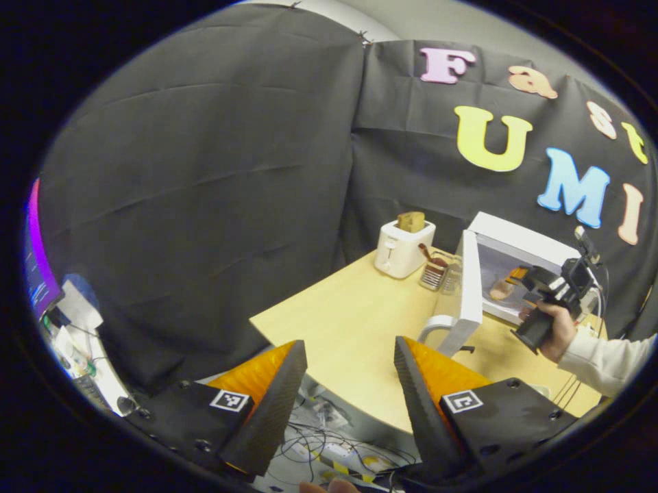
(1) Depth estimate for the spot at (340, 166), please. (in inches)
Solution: 39.8 inches
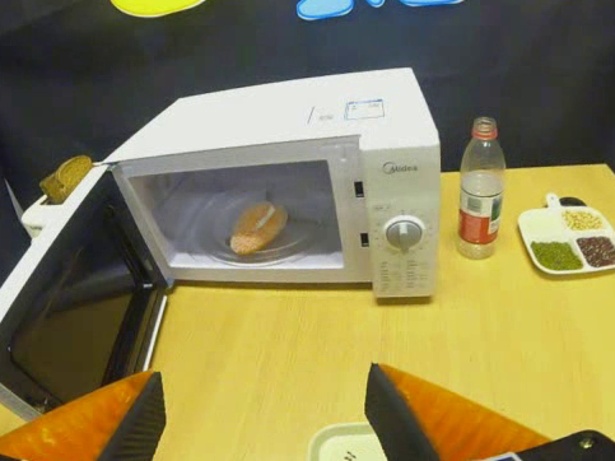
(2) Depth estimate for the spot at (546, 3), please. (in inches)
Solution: 23.8 inches
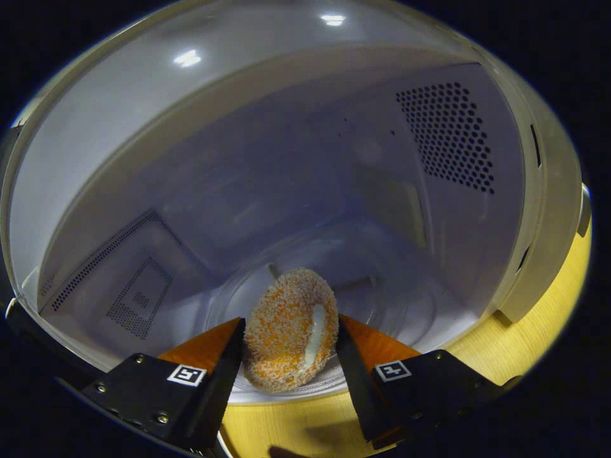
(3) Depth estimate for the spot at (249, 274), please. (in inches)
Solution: 10.5 inches
